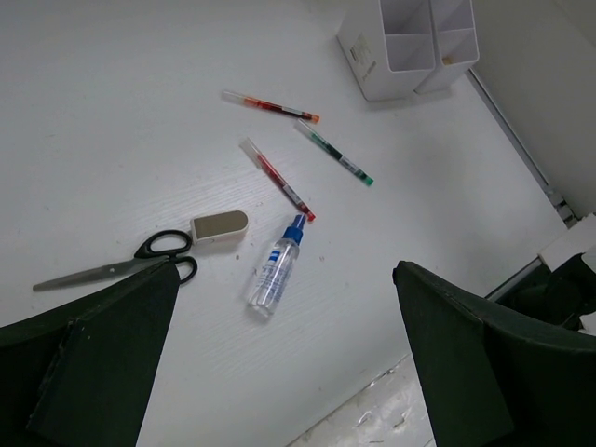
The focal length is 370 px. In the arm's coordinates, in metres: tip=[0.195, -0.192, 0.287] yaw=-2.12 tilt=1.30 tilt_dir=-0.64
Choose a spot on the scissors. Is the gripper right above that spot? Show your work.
Scissors: pixel (145, 256)
Spot straight below the gripper: (213, 338)
Offset right in the image: about -0.081 m
Offset up in the image: about 0.081 m
Image right, in the arm's axes = (cos(yaw), sin(yaw)) = (cos(-2.12), sin(-2.12)) = (-0.522, -0.853)
Image up, in the arm's axes = (-sin(yaw), cos(yaw)) = (0.853, -0.522)
Move = offset right * image right + offset up * image up = -0.081 * (-0.522, -0.853) + 0.081 * (0.853, -0.522) = (0.111, 0.027) m
Target = tip + move = (0.195, -0.192) + (0.111, 0.027) = (0.306, -0.165) m
Distance to move = sqrt(0.111^2 + 0.027^2) = 0.114 m
Lined up (within 0.02 m)? 0.114 >= 0.02, so no
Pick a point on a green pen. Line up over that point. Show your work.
Green pen: pixel (304, 129)
Spot straight below the gripper: (213, 338)
Offset right in the image: about 0.102 m
Offset up in the image: about 0.292 m
Image right, in the arm's axes = (cos(yaw), sin(yaw)) = (cos(-2.12), sin(-2.12)) = (-0.522, -0.853)
Image up, in the arm's axes = (-sin(yaw), cos(yaw)) = (0.853, -0.522)
Move = offset right * image right + offset up * image up = 0.102 * (-0.522, -0.853) + 0.292 * (0.853, -0.522) = (0.196, -0.239) m
Target = tip + move = (0.195, -0.192) + (0.196, -0.239) = (0.391, -0.431) m
Distance to move = sqrt(0.196^2 + (-0.239)^2) = 0.309 m
Already lined up (within 0.02 m)? 0.309 >= 0.02, so no
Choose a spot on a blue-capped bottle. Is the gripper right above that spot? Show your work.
Blue-capped bottle: pixel (274, 278)
Spot straight below the gripper: (213, 338)
Offset right in the image: about 0.058 m
Offset up in the image: about 0.064 m
Image right, in the arm's axes = (cos(yaw), sin(yaw)) = (cos(-2.12), sin(-2.12)) = (-0.522, -0.853)
Image up, in the arm's axes = (-sin(yaw), cos(yaw)) = (0.853, -0.522)
Move = offset right * image right + offset up * image up = 0.058 * (-0.522, -0.853) + 0.064 * (0.853, -0.522) = (0.024, -0.083) m
Target = tip + move = (0.195, -0.192) + (0.024, -0.083) = (0.219, -0.275) m
Distance to move = sqrt(0.024^2 + (-0.083)^2) = 0.086 m
Lined up (within 0.02 m)? 0.086 >= 0.02, so no
